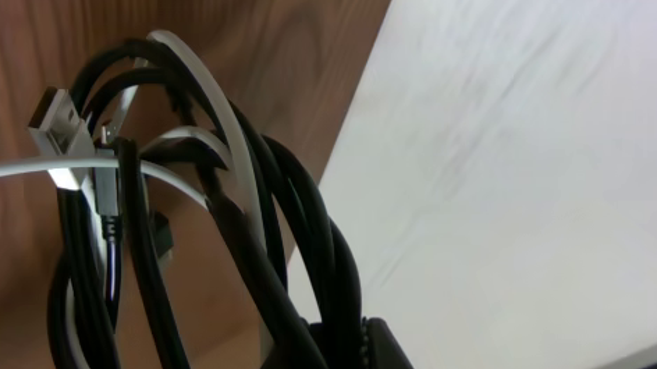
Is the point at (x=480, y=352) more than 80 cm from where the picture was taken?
no
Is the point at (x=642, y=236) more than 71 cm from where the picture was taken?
no
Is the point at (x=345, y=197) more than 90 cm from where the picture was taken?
no
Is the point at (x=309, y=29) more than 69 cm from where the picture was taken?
no
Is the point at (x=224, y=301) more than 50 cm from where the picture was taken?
yes
